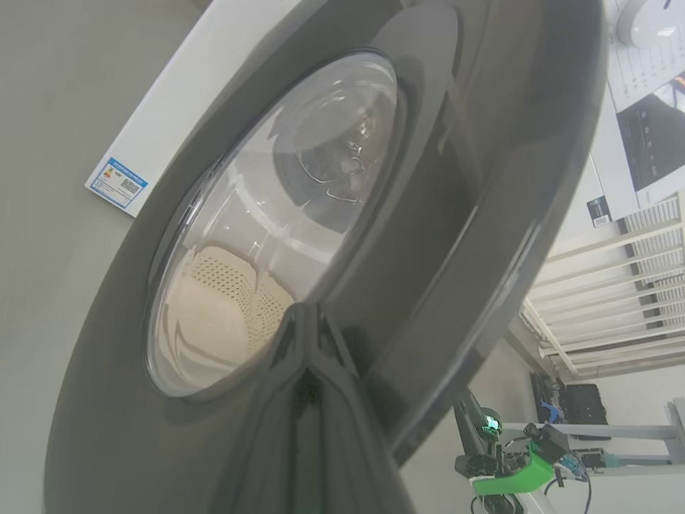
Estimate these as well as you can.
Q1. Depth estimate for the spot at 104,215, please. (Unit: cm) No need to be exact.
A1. 62 centimetres

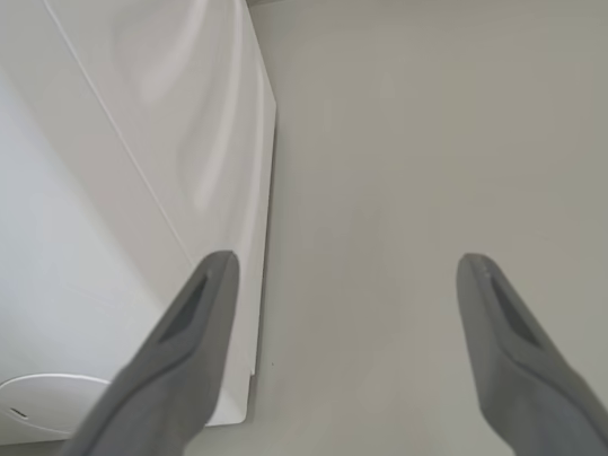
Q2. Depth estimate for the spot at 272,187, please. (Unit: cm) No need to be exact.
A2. 62 centimetres

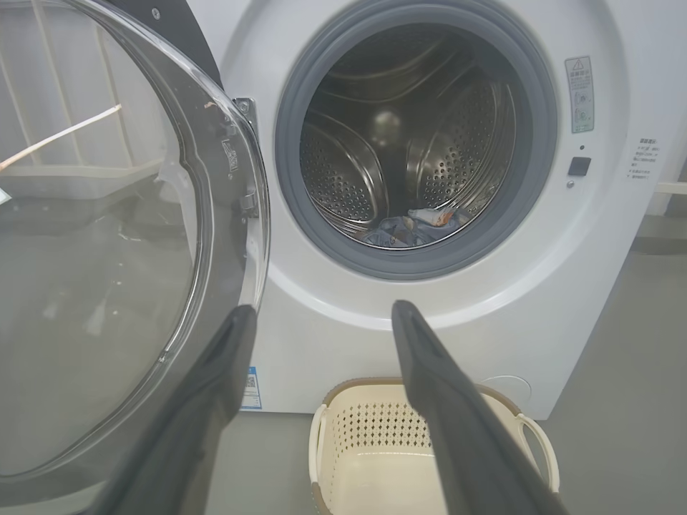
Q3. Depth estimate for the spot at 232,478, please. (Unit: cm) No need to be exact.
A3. 52 centimetres

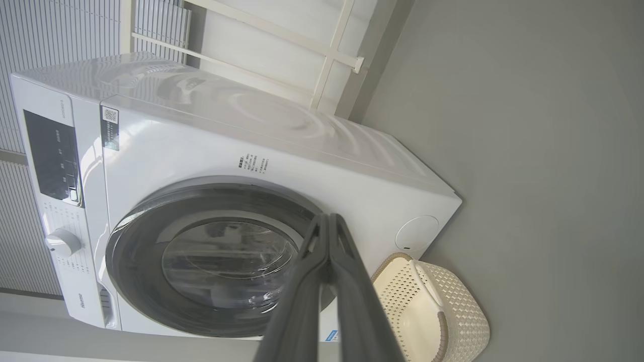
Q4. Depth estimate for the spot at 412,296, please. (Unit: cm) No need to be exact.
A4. 59 centimetres

